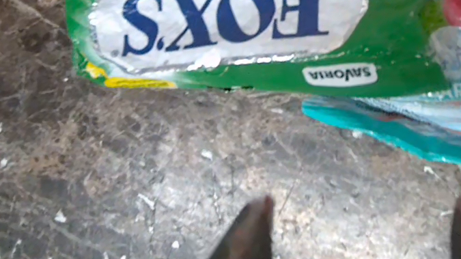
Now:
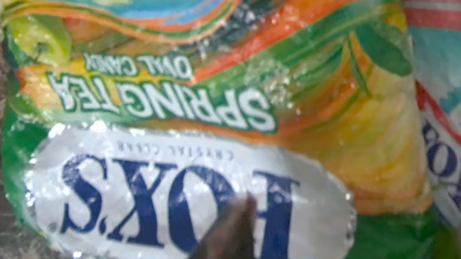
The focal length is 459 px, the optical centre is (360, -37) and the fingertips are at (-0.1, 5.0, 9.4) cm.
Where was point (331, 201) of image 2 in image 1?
out of view
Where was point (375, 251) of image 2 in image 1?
[382, 12]
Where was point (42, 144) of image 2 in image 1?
out of view
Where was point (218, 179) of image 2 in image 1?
out of view
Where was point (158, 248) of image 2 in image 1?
[212, 45]
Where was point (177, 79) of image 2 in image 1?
out of view
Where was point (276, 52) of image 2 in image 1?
out of view
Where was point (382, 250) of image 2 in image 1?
[387, 11]
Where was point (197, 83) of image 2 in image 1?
out of view
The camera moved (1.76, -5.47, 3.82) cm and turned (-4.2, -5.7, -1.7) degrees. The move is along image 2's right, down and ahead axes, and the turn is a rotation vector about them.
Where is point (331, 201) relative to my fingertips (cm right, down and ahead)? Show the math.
Match in image 1: out of view, so can't triangulate
Depth ≈ 10.2 cm
Right of the camera ≈ -0.6 cm
Down from the camera ≈ 4.9 cm
Offset = (right, down, depth) - fingertips = (-0.6, 4.9, 10.2) - (-0.1, 5.0, 9.4) = (-0.5, -0.1, 0.8) cm
Between the fingers? maybe
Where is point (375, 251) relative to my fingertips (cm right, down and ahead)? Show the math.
Match in image 1: (382, 12)
Lens distortion: small
Corrected for the turn = (382, 12) rotated by (4.2, 5.7, 1.7) degrees = (427, -20)
Disparity in y = -20 - 251 = -271 px
Pixels from centre = -20 - (-37) = 17 px
Depth = (focal length × move down - pixels from centre × move ahead) / disparity = (459 × (-5.47) - 17 × 3.82) / (-271) = (-2510.73 - 64.94) / (-271) = -2575.67 / (-271) = 9.5 cm
Right of the camera ≈ 0.3 cm
Down from the camera ≈ 5.6 cm
Offset = (right, down, depth) - fingertips = (0.3, 5.6, 9.5) - (-0.1, 5.0, 9.4) = (0.4, 0.6, 0.1) cm
Between the fingers? yes
